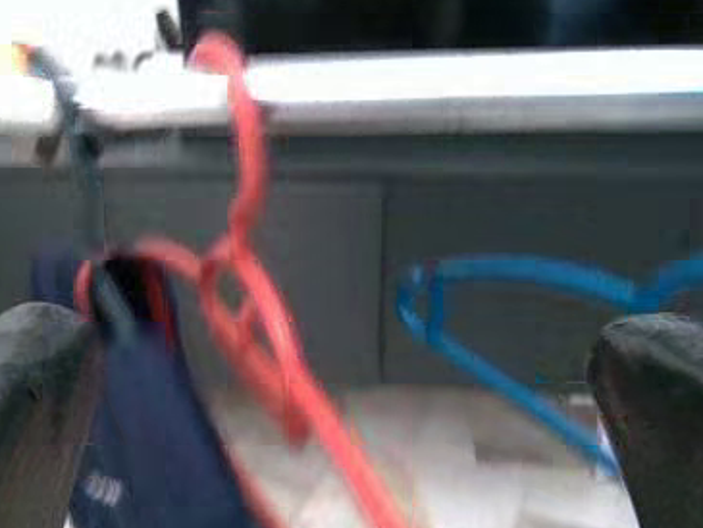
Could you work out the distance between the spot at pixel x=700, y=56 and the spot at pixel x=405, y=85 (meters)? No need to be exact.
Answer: 0.09
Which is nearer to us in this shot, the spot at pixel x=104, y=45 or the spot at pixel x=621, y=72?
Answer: spot at pixel x=621, y=72
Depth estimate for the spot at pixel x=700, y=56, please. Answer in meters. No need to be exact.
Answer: 0.25
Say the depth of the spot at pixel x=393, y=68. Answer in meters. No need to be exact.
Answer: 0.26
